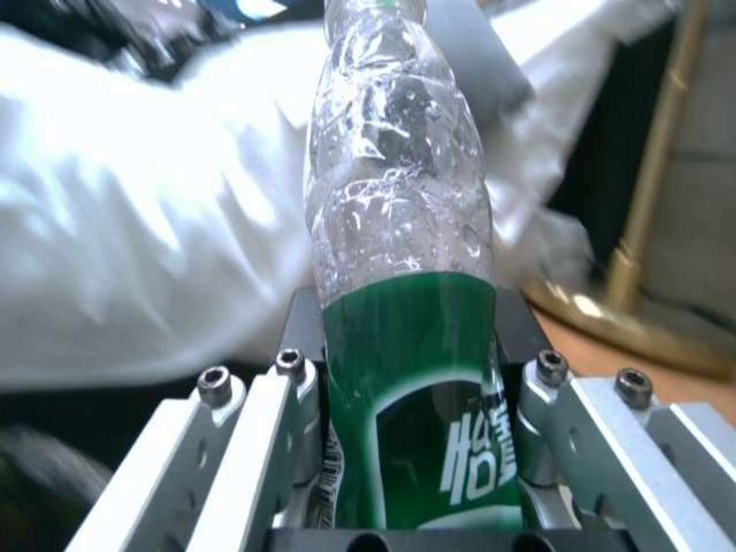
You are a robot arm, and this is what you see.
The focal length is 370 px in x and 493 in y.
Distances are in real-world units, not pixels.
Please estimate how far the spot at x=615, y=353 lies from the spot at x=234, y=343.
~13.6 in
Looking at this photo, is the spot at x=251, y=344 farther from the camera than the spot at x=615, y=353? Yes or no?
No
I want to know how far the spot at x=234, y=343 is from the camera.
The camera is 11.0 in from the spot at x=234, y=343.
